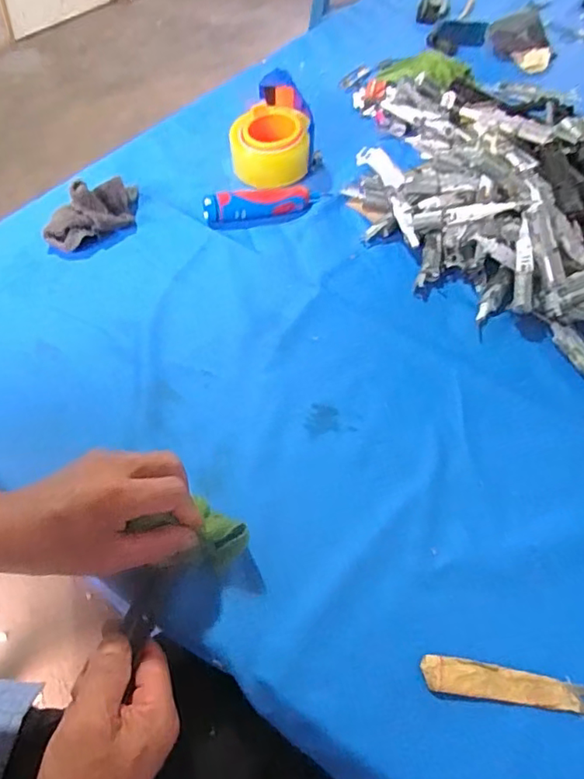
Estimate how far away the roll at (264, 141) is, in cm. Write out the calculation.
Endpoints: (262, 103), (262, 190)
Real size: about 11.3 cm
Apparent size = 190 - 103 = 87 px
Focal length: about 550 px
Distance = focal length * real size / apparent size = 550 * 11.3 / 87 = 71.4 cm
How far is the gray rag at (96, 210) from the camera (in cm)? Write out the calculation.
Endpoints: (42, 232), (138, 189)
Real size: about 12.1 cm
Apparent size = sqrt((138 - 42)^2 + (232 - 189)^2) = 105 px
Distance = focal length * real size / apparent size = 550 * 12.1 / 105 = 63.4 cm
